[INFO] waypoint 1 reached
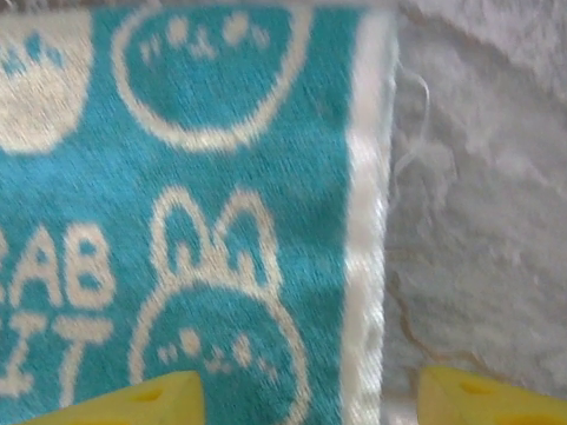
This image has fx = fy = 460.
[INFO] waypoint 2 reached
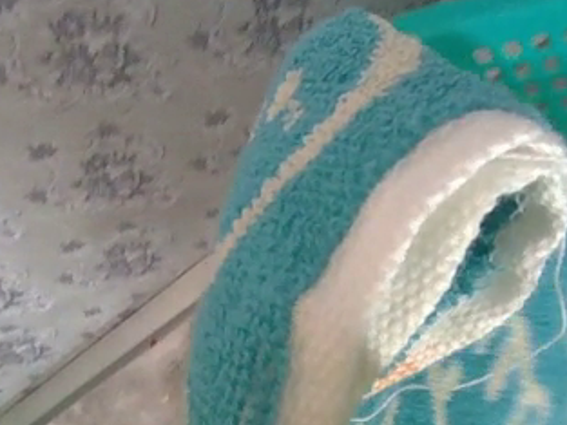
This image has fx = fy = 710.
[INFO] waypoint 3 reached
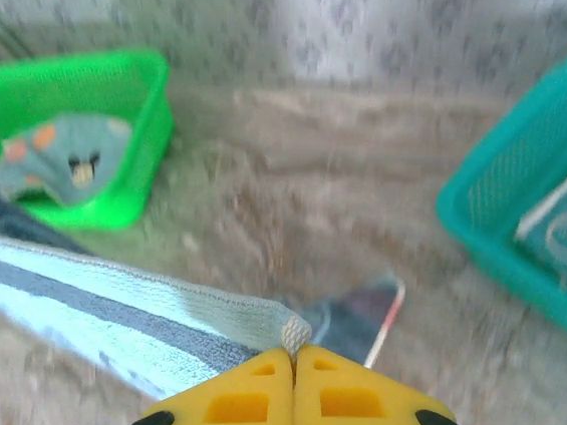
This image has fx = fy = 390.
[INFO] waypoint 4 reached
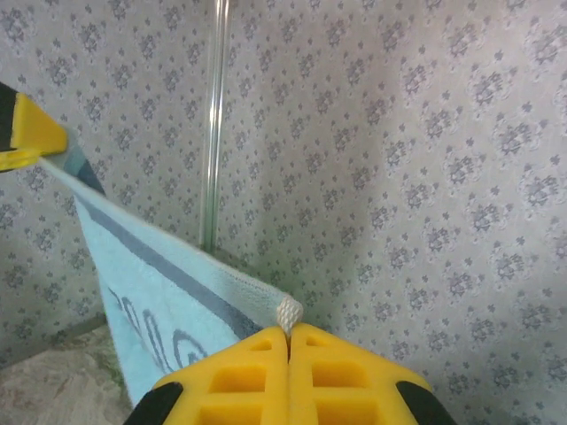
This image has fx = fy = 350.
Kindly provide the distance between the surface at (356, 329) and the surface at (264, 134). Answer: Around 49.8 centimetres, point to point.
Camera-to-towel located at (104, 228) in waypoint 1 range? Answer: Somewhere near 12.5 centimetres.
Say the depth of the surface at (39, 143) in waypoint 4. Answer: Depth: 20.7 centimetres.
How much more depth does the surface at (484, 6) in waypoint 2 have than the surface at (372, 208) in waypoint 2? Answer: Approximately 19.0 centimetres.
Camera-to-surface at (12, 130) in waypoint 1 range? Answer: Close to 12.9 centimetres.
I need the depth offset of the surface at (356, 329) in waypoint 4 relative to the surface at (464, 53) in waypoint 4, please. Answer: The gap is 24.0 centimetres.
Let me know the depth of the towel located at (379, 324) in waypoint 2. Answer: The depth is 6.8 centimetres.
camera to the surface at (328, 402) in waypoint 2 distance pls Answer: Its depth is about 6.5 centimetres.
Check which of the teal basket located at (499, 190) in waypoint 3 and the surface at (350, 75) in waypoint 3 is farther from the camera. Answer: That would be the surface at (350, 75) in waypoint 3.
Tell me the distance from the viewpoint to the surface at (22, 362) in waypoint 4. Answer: Somewhere near 68.4 centimetres.
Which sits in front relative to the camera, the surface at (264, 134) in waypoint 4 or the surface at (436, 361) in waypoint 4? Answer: Closer: the surface at (436, 361) in waypoint 4
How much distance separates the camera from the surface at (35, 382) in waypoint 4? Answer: 64.9 centimetres or so.
